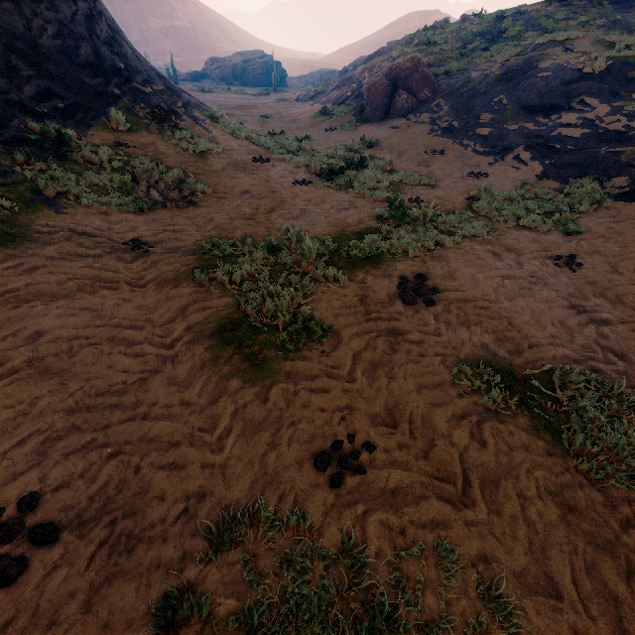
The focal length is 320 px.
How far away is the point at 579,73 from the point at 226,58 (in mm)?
64526

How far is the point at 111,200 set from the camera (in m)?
6.11

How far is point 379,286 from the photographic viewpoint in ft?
15.6

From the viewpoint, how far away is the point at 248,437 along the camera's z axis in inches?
106

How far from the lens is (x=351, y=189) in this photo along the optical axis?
859cm

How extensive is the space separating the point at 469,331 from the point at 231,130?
11235mm

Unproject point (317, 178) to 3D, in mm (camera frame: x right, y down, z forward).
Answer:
(15, -4161, 9477)

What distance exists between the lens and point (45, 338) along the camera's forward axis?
3203 millimetres

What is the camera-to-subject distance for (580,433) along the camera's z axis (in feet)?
9.59

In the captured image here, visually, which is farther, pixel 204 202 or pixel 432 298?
pixel 204 202

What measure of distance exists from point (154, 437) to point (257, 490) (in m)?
0.99

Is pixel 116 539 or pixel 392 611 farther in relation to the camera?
pixel 116 539

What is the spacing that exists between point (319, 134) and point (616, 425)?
1689cm

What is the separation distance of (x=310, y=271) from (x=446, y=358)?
235 centimetres

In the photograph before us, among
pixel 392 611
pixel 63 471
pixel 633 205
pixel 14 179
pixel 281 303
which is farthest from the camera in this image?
pixel 633 205

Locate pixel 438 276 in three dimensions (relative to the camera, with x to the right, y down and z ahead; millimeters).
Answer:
(1953, -667, 5145)

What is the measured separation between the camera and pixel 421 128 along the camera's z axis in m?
14.3

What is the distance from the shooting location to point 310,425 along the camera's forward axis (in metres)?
2.80

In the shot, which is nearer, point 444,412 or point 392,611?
point 392,611

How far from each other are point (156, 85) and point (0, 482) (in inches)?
531

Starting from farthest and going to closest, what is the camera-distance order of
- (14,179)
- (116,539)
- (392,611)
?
(14,179) > (116,539) > (392,611)

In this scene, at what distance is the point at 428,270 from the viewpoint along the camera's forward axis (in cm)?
528

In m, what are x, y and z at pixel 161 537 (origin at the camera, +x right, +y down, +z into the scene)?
(-1.02, 1.44, 2.08)
